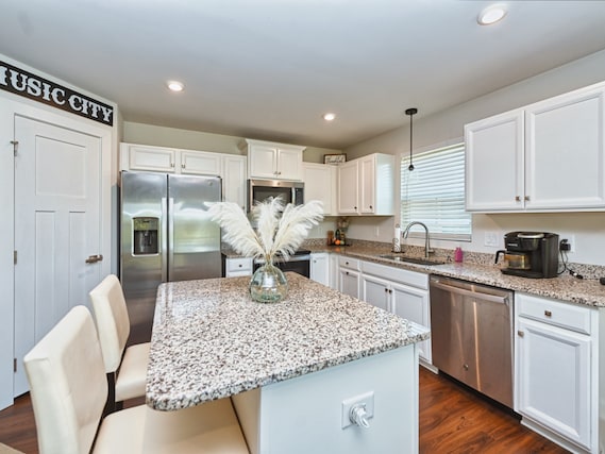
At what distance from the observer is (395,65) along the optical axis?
209 centimetres

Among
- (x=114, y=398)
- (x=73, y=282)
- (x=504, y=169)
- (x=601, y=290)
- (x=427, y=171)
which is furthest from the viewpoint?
(x=427, y=171)

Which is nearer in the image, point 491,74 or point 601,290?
point 601,290

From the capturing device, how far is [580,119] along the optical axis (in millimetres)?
1717

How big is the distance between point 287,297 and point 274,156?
2.52 meters

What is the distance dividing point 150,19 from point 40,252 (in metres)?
1.93

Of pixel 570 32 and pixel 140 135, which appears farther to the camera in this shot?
pixel 140 135

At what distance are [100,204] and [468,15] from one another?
10.5 feet

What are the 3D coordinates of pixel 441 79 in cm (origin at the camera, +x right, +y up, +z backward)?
(113, 120, -228)

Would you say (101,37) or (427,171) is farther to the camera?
(427,171)

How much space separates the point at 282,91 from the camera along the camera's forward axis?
255 centimetres

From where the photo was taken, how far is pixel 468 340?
6.74ft

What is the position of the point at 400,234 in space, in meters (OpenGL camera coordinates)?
(1.18, -0.09, -3.39)

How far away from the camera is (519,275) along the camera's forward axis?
1.97m

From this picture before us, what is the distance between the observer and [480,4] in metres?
1.47

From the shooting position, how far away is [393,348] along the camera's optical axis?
3.17 feet

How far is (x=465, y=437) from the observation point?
1706 millimetres

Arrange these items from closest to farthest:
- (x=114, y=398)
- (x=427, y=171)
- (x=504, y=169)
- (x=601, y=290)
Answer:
1. (x=114, y=398)
2. (x=601, y=290)
3. (x=504, y=169)
4. (x=427, y=171)

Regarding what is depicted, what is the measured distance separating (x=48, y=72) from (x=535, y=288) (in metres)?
3.79

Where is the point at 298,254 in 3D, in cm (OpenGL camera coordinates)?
(-5, -34, -352)

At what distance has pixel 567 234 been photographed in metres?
2.03

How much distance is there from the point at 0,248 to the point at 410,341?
2737 millimetres

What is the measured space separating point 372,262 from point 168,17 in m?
2.59
